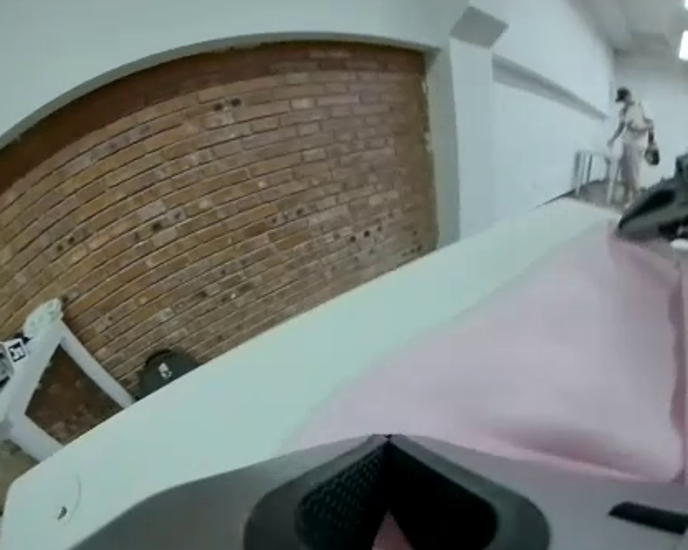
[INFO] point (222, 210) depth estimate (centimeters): 102.0
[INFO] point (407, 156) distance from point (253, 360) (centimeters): 146.8
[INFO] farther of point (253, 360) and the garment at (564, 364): point (253, 360)
